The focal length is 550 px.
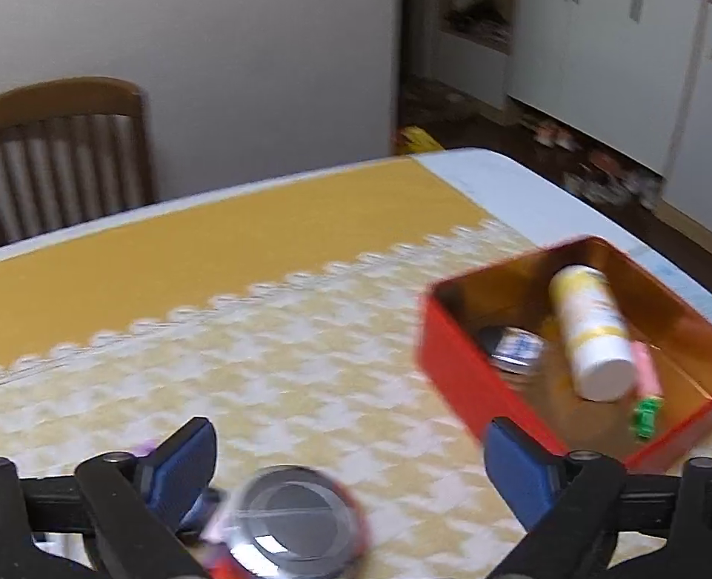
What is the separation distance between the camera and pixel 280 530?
0.839 ft

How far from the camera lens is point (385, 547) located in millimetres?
285

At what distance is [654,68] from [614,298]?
1.875m

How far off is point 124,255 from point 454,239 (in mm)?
318

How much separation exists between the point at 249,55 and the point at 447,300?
98.9cm

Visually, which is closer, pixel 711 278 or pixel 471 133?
pixel 711 278

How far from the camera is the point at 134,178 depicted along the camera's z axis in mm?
1048

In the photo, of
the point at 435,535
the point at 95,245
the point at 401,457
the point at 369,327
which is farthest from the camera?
the point at 95,245

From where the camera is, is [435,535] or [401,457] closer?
[435,535]

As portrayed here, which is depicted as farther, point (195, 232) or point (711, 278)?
point (711, 278)

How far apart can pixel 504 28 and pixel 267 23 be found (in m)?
1.933

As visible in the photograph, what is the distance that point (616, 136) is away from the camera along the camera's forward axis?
2.100 metres

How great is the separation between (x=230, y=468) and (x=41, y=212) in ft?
3.250

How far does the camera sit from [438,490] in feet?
1.035

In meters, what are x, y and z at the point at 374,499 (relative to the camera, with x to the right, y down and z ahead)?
(0.011, 0.123, 0.311)

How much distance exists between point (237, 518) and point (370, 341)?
19.2 cm

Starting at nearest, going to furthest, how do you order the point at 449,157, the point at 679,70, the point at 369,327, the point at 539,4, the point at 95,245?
the point at 369,327, the point at 95,245, the point at 449,157, the point at 679,70, the point at 539,4

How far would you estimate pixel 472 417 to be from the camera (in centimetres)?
34.1

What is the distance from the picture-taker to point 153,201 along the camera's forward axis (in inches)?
41.26

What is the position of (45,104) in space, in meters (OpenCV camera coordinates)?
(-0.607, -0.363, 0.922)

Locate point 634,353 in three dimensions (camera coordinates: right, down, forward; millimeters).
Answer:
(207, 47, 375)

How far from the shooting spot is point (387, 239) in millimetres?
526

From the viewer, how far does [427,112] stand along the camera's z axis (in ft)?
9.022
